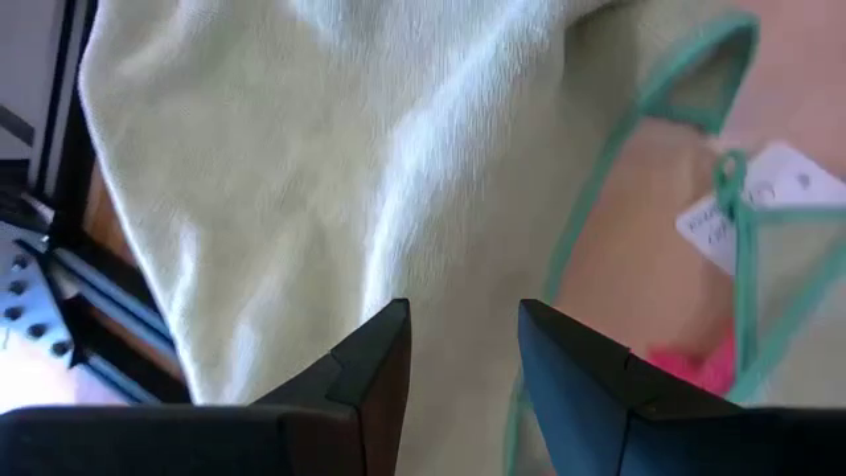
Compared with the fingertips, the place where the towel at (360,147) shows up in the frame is higher.
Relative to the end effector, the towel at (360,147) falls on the left.
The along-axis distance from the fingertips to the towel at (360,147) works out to 10.9 cm.
